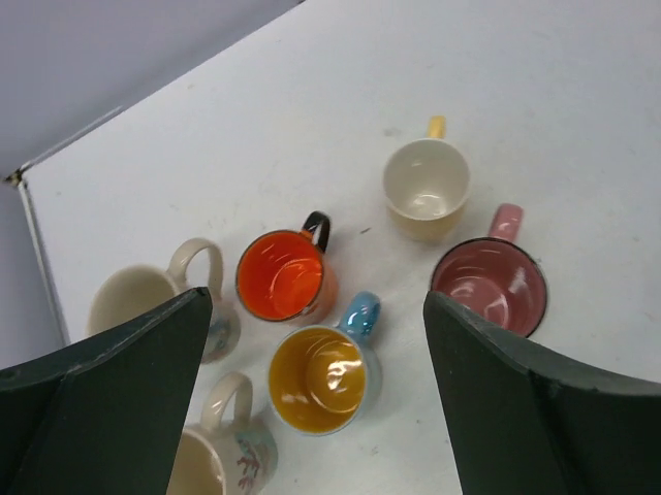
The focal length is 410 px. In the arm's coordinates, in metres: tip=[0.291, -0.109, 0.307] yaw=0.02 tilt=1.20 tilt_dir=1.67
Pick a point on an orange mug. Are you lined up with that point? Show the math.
Orange mug: at (285, 278)
Where the gripper would land, going straight down: (382, 353)
Gap right in the picture ≈ -0.106 m
Gap up in the picture ≈ 0.082 m
Picture right, in the arm's axes = (cos(yaw), sin(yaw)) = (cos(0.02), sin(0.02)) = (1.000, 0.020)
Picture up, in the arm's axes = (-sin(yaw), cos(yaw)) = (-0.020, 1.000)
Move = gap right × picture right + gap up × picture up = -0.106 × (1.000, 0.020) + 0.082 × (-0.020, 1.000) = (-0.108, 0.080) m
Goal = tip + move = (0.291, -0.109) + (-0.108, 0.080) = (0.183, -0.029) m
Distance to move = √((-0.108)² + 0.080²) = 0.134 m
Lined up (within 0.02 m)? 0.134 ≥ 0.02, so no
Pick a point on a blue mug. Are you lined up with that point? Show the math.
Blue mug: at (324, 370)
Where the gripper would land, going straight down: (382, 353)
Gap right in the picture ≈ -0.060 m
Gap up in the picture ≈ -0.018 m
Picture right, in the arm's axes = (cos(yaw), sin(yaw)) = (cos(0.02), sin(0.02)) = (1.000, 0.020)
Picture up, in the arm's axes = (-sin(yaw), cos(yaw)) = (-0.020, 1.000)
Move = gap right × picture right + gap up × picture up = -0.060 × (1.000, 0.020) + (-0.018) × (-0.020, 1.000) = (-0.060, -0.019) m
Goal = tip + move = (0.291, -0.109) + (-0.060, -0.019) = (0.231, -0.128) m
Distance to move = √((-0.060)² + (-0.019)²) = 0.063 m
Lined up (within 0.02 m)? 0.063 ≥ 0.02, so no
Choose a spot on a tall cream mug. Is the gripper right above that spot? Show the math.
Tall cream mug: at (426, 174)
Where the gripper would land, going straight down: (382, 353)
Gap right in the picture ≈ 0.053 m
Gap up in the picture ≈ 0.171 m
Picture right, in the arm's axes = (cos(yaw), sin(yaw)) = (cos(0.02), sin(0.02)) = (1.000, 0.020)
Picture up, in the arm's axes = (-sin(yaw), cos(yaw)) = (-0.020, 1.000)
Move = gap right × picture right + gap up × picture up = 0.053 × (1.000, 0.020) + 0.171 × (-0.020, 1.000) = (0.050, 0.172) m
Goal = tip + move = (0.291, -0.109) + (0.050, 0.172) = (0.341, 0.063) m
Distance to move = √(0.050² + 0.172²) = 0.179 m
Lined up (within 0.02 m)? 0.179 ≥ 0.02, so no
